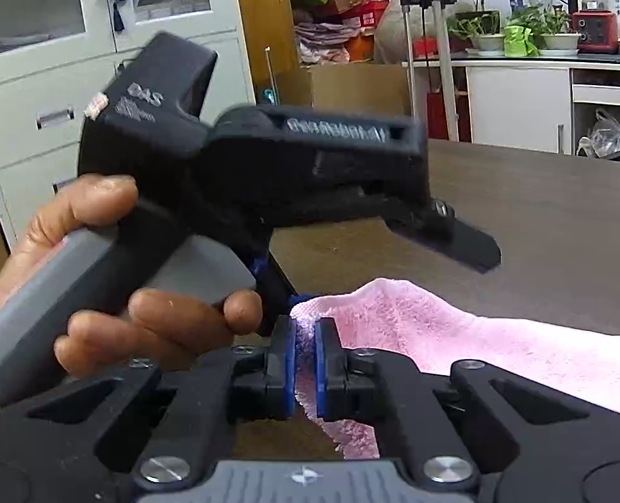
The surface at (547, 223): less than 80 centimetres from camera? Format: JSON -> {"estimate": true}
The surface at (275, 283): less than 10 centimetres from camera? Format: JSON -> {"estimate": false}
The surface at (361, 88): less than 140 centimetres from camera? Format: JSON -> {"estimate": false}
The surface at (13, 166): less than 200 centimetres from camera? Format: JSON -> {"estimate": true}
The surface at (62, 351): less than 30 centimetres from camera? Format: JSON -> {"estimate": true}
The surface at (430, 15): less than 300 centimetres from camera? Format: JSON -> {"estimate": true}
